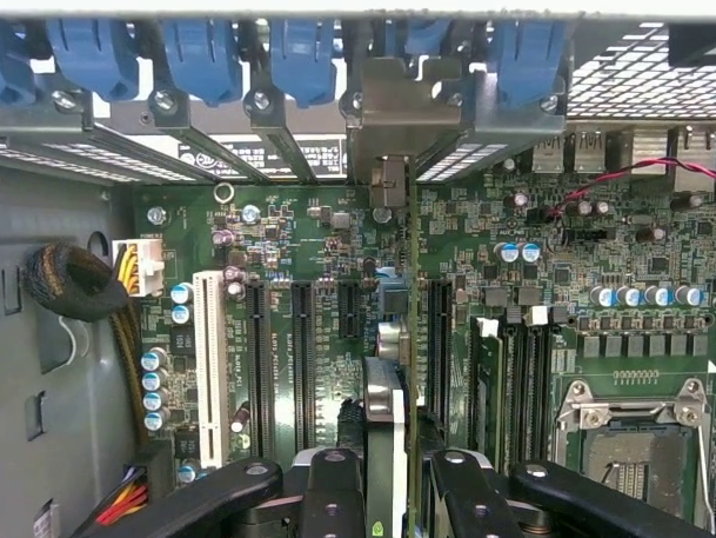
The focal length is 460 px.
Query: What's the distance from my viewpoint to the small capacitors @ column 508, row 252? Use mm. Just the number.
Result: 207
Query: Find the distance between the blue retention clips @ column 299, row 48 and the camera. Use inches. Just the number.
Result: 3.3
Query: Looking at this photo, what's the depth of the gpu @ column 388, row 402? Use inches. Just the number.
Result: 5.2
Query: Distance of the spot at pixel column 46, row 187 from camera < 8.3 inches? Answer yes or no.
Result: Yes.
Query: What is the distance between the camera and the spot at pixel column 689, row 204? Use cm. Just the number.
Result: 20.4
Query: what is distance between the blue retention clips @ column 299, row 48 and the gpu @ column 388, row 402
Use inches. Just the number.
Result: 3.7
